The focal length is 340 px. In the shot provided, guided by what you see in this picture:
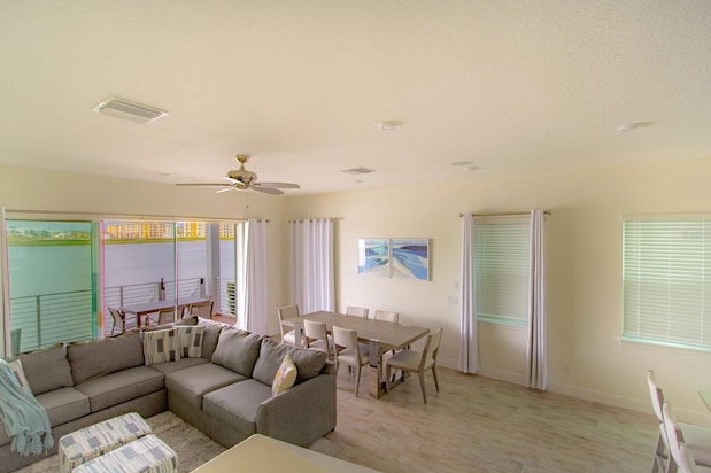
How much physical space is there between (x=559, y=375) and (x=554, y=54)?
4.01 m

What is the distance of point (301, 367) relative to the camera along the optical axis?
10.7 ft

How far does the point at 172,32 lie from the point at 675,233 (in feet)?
15.3

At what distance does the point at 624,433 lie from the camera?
130 inches

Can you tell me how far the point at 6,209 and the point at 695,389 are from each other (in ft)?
24.5

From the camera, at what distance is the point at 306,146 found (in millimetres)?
2953

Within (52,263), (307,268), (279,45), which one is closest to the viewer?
(279,45)

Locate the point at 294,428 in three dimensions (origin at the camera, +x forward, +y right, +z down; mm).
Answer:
(2981, -535, 1691)

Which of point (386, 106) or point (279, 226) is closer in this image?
point (386, 106)

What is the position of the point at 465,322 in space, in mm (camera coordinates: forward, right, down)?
(4669, 1521, 1180)

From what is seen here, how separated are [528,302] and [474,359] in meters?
1.09

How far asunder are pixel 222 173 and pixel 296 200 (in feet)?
8.38

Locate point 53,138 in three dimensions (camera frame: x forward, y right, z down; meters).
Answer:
(2.68, -2.39, -0.78)

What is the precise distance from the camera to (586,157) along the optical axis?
3.44m

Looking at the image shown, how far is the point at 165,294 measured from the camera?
5.82m

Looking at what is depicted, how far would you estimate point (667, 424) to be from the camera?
6.82ft

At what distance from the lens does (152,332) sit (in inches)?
161

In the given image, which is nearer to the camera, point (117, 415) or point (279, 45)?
point (279, 45)

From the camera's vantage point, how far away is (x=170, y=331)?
415 cm

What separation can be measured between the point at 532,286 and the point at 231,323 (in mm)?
5546

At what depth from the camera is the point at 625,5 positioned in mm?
1161

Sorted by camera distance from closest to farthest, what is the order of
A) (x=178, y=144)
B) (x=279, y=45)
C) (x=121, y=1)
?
(x=121, y=1)
(x=279, y=45)
(x=178, y=144)
